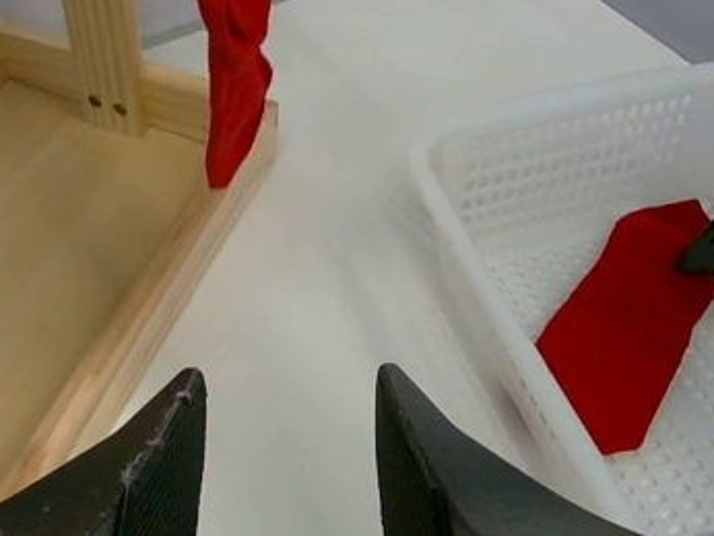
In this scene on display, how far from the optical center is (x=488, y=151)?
504mm

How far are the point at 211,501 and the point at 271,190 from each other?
0.766ft

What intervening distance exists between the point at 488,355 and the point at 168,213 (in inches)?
9.08

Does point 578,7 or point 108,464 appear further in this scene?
point 578,7

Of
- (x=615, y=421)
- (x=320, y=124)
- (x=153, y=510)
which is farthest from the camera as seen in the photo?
(x=320, y=124)

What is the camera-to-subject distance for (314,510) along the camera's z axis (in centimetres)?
43.0

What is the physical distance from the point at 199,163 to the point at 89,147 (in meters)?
0.081

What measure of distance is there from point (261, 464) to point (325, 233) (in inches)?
6.88

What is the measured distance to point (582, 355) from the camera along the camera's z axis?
0.494 m

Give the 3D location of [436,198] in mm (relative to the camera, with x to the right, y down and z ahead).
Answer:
(42, -37, 444)

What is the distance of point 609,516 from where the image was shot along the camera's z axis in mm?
343

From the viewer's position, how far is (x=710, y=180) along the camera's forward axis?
576 mm

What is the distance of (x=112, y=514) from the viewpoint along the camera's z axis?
0.261ft

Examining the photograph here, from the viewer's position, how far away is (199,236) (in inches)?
19.03

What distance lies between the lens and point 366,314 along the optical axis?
51.5 centimetres

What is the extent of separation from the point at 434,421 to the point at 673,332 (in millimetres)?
434

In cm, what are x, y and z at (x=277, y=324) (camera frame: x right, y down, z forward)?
(-5.0, 3.5, 50.3)

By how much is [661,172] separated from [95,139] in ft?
1.316

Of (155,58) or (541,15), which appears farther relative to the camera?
(541,15)

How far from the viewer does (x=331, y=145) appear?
610 millimetres

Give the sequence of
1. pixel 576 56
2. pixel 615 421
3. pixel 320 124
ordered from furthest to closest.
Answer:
pixel 576 56
pixel 320 124
pixel 615 421

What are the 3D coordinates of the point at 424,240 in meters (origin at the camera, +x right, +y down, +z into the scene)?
(0.045, -0.019, 0.560)

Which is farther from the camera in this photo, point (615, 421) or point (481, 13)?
point (481, 13)
